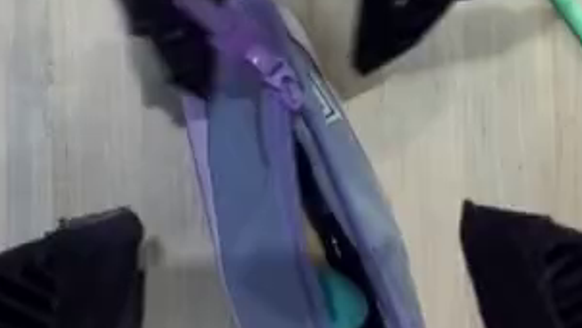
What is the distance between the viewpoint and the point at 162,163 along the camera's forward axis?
0.38 metres

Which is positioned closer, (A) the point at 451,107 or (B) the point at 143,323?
(B) the point at 143,323

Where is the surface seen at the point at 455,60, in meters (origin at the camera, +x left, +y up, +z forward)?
(-0.095, 0.060, 0.409)

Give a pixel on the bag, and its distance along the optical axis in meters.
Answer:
(288, 201), 0.290 meters

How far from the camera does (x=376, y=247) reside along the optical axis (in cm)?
30.8

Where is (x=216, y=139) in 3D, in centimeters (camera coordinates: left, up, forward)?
(3.5, 1.1, 33.1)

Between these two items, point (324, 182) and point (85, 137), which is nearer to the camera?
point (324, 182)

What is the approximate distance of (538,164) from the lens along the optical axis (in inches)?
16.29

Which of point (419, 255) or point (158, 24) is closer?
point (158, 24)

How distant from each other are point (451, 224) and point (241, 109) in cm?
15.9

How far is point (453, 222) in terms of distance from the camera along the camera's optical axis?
402 millimetres

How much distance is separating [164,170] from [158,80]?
49mm

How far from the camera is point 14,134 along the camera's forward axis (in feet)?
1.20

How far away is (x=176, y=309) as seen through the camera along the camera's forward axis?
373 millimetres

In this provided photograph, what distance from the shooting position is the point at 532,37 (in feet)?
1.37

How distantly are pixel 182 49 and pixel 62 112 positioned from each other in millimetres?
110

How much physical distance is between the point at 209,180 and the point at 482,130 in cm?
16.7

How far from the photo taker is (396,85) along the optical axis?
401mm
